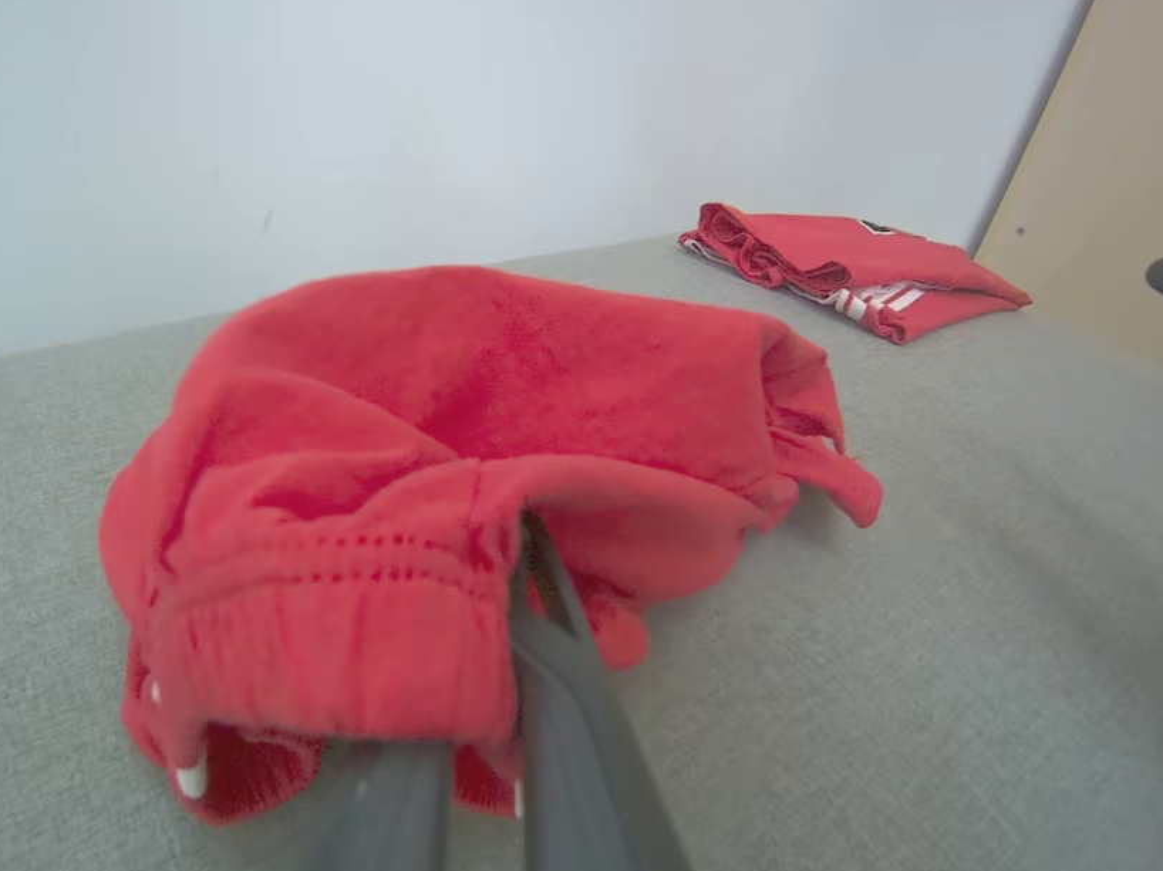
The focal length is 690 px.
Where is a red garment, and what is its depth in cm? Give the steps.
Position in the image: (900, 282)
Edges: (697, 227), (986, 312)
Span in the image = √((986 - 697)² + (312 - 227)²) = 301 px
Actual span ≈ 20.2 cm
Depth = focal length × actual span / span in the image = 690 × 20.2 / 301 = 46.3 cm
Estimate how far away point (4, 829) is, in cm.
15.8
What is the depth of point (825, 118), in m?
0.814
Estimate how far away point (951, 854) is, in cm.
18.5
